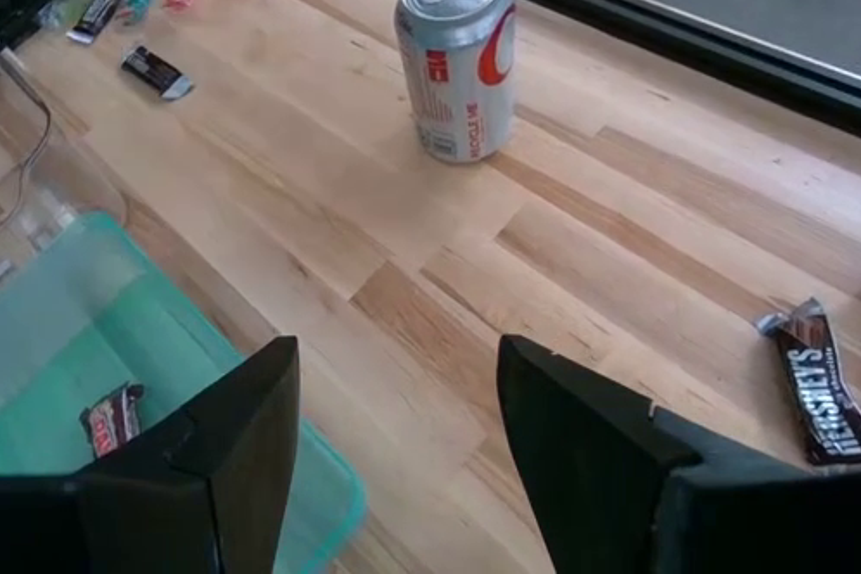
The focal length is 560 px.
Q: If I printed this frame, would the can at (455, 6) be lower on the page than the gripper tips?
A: no
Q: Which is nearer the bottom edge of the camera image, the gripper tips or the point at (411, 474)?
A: the point at (411, 474)
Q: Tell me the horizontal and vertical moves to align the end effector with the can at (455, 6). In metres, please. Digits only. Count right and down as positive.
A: (0.041, -0.078)
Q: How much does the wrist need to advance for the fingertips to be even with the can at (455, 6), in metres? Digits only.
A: 0.219
